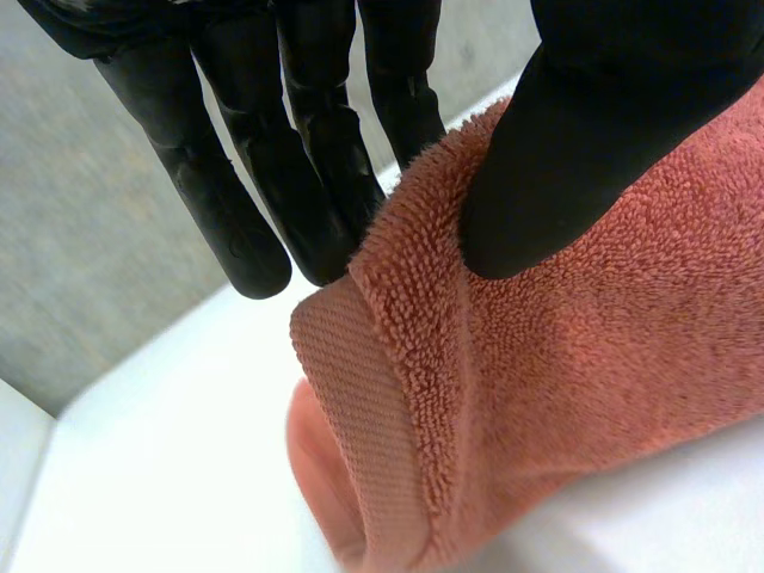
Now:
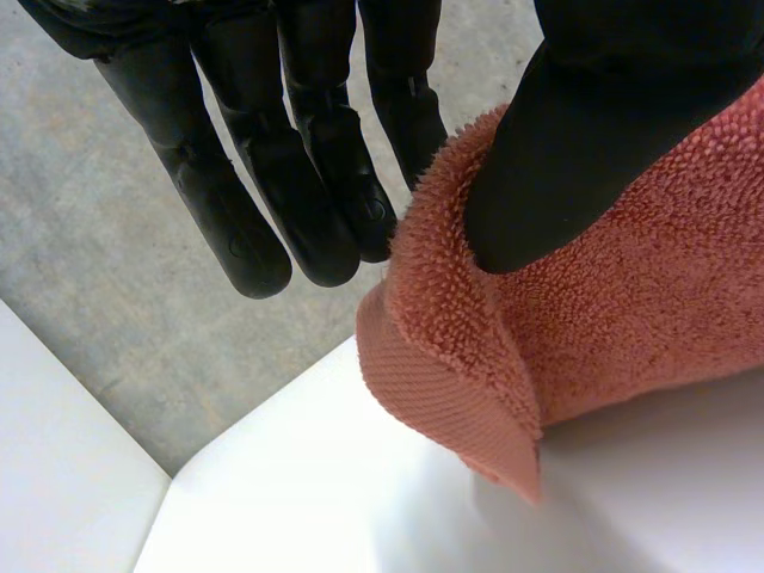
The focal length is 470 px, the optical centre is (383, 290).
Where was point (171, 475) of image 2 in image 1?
[54, 416]
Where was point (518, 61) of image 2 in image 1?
hidden
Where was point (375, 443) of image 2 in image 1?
[261, 383]
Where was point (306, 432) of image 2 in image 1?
[196, 373]
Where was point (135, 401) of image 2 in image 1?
[6, 347]
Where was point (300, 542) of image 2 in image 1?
[197, 470]
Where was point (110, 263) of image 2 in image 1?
out of view
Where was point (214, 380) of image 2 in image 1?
[95, 322]
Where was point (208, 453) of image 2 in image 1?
[94, 393]
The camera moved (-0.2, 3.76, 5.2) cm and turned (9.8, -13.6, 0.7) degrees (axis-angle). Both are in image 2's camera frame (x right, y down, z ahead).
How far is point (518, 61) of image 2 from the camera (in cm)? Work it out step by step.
Same point in image 1: hidden, so can't triangulate
Estimated depth: about 63.7 cm
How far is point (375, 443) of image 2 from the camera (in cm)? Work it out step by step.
Same point in image 1: (261, 383)
Lens distortion: small
Without the rotation = (261, 383) rotated by (-9.8, 13.6, -0.7) degrees = (374, 467)
Shift in y = 467 - 443 = 24 px
Pixels from centre = 467 - 290 = 177 px
Depth = (focal length * move down - pixels from centre * move ahead) / shift = (470 * 3.76 - 177 * 5.2) / 24 = (1767.2 - 920.4) / 24 = 846.8 / 24 = 35.3 cm
